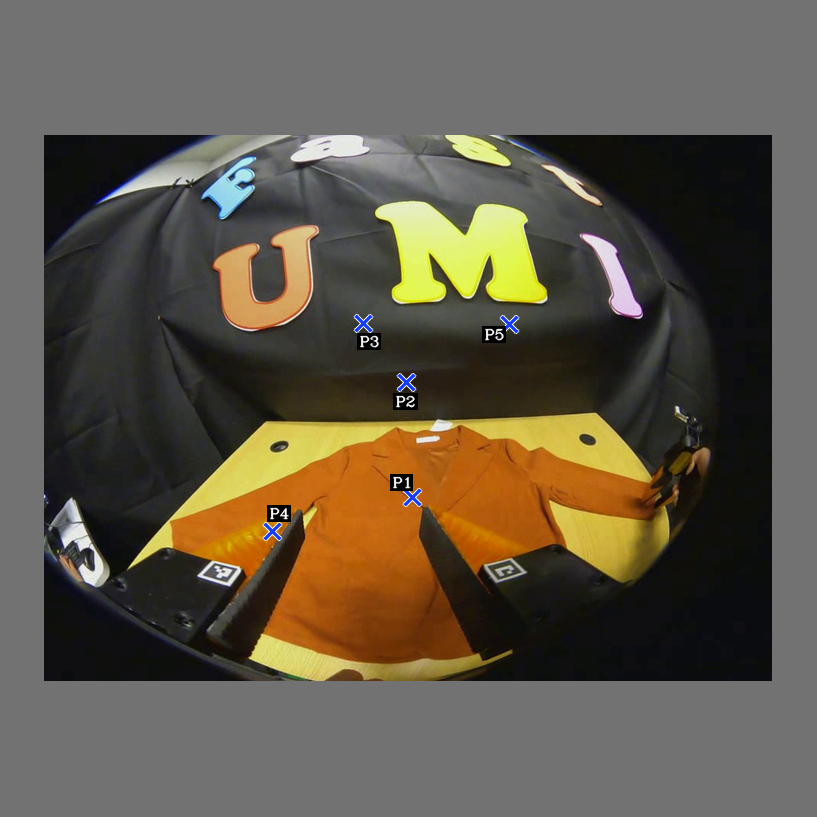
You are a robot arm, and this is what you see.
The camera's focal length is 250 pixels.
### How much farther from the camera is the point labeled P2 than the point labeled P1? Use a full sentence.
The additional distance from the camera to the point labeled P2, beyond the point labeled P1, is 157 mm.

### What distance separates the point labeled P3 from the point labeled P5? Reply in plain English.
Straight-line distance, the point labeled P3 to the point labeled P5: 314 mm.

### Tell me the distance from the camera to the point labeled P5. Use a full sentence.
Measured from the camera, the point labeled P5 is 468 mm away.

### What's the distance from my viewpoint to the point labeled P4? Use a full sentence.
The z-distance from the camera to the point labeled P4 is 97 mm.

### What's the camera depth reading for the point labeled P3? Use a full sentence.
The depth at the point labeled P3 is 484 mm.

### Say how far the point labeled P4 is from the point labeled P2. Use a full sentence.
Taking depth into account, the point labeled P4 and the point labeled P2 are 488 mm apart.

